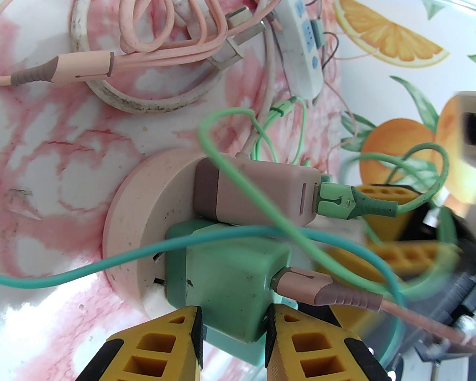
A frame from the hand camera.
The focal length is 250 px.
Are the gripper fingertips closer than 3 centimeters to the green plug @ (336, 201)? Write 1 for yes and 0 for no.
0
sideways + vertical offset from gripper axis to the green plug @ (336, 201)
right by 5.3 centimeters, up by 3.1 centimeters
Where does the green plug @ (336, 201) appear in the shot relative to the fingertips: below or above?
above
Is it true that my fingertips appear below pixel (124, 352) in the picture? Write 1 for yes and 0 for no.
0
